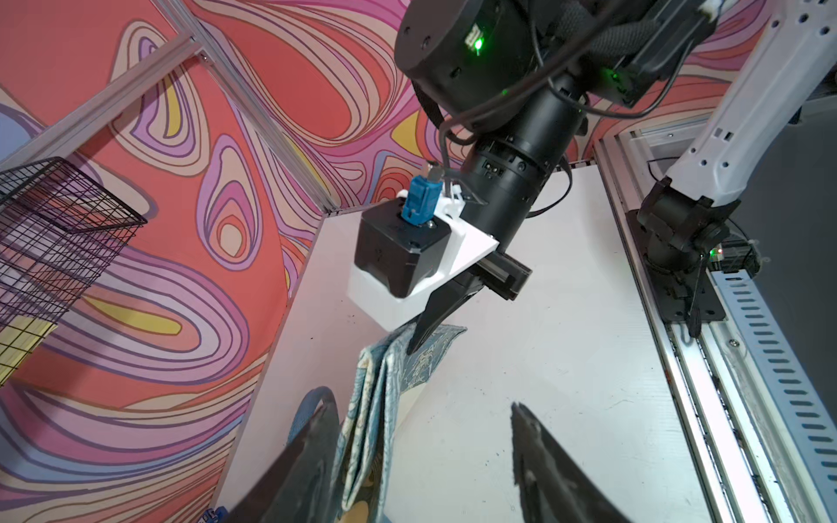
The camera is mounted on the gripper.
### How should I move, left or right, to get my gripper in line with the folded layers seen at (x=376, y=399)? Format: JSON
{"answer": "left"}

### Suppose you drive the end effector forward by 7 centimeters. Would you still come up short of the folded layers seen at (x=376, y=399)? Format: JSON
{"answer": false}

